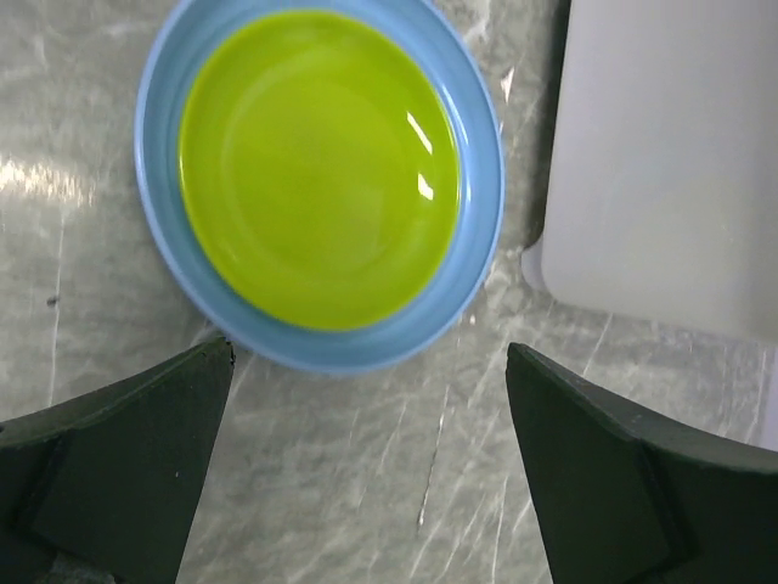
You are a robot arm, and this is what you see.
Which way is the blue plate near x=198, y=24 from the gripper, left or right?
Answer: Left.
Where along the depth axis is the green plate near x=320, y=164, counting from the camera?
Answer: 0.237m.
Q: lateral offset of the green plate near x=320, y=164 from the end effector's fingertips.
Answer: Left 0.029m.
How much does the wrist need to advance for the fingertips to be even with the blue plate near x=198, y=24?
Answer: 0.125m.
